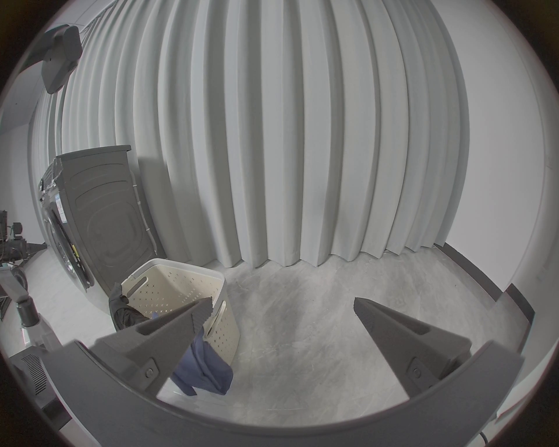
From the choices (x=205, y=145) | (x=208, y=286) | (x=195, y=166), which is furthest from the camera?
(x=195, y=166)

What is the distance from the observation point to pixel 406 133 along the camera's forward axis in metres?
0.60

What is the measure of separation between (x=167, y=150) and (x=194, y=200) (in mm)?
315

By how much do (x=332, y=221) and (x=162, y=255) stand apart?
112.7cm

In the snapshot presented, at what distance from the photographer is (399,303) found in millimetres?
626

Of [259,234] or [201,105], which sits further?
[259,234]

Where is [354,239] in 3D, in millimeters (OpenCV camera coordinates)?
(466, 103, 885)

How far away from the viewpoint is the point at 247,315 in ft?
2.14

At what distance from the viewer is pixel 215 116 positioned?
1.985 feet

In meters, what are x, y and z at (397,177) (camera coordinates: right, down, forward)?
(0.674, -0.262, 0.712)

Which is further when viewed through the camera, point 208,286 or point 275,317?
point 275,317

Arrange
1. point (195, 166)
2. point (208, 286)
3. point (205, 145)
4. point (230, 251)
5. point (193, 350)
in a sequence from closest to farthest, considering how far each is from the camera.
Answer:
point (193, 350), point (208, 286), point (205, 145), point (195, 166), point (230, 251)

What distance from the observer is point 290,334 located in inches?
22.21

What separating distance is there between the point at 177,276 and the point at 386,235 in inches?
45.97

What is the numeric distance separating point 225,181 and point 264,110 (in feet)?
1.36

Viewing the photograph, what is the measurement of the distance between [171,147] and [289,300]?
3.300ft

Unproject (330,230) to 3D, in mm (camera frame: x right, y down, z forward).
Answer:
(308, 43, 891)

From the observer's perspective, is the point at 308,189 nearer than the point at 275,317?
No

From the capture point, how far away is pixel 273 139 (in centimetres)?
67.5

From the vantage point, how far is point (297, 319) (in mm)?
631

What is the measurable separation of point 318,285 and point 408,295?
54.3cm

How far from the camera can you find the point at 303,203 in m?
0.84

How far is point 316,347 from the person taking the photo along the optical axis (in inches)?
19.61
